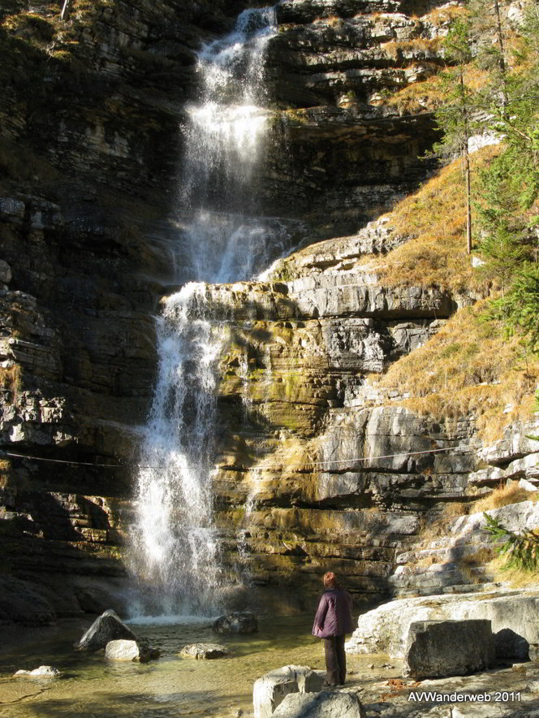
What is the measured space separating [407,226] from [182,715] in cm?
2531

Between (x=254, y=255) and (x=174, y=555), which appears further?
(x=254, y=255)

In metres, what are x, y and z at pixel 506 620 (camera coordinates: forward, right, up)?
(9.47, 3.36, -3.70)

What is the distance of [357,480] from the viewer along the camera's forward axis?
19594 mm

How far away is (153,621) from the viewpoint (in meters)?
16.6

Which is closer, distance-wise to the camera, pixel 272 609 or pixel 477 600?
pixel 477 600

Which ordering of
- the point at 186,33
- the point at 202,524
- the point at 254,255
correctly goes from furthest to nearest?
the point at 186,33
the point at 254,255
the point at 202,524

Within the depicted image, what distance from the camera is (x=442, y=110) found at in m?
28.2

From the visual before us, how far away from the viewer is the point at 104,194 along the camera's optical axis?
106 ft

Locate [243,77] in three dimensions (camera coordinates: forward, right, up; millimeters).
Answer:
(36531, -1440, 15356)

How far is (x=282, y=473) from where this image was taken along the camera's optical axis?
20.5 metres

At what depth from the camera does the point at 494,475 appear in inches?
715

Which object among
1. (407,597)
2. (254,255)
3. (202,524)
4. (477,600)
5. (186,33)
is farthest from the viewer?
(186,33)

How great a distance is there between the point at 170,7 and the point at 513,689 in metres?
38.8

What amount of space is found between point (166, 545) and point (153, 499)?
1.84 meters

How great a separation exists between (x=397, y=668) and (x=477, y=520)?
27.2 ft

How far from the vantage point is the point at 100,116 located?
109 feet

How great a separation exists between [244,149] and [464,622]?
30.5 m

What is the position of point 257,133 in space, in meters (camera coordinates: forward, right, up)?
(35.12, -0.62, 11.82)

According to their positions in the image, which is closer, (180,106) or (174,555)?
(174,555)

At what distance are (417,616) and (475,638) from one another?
2.91m

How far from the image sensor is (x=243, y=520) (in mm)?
19719

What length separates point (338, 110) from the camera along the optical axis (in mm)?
34531
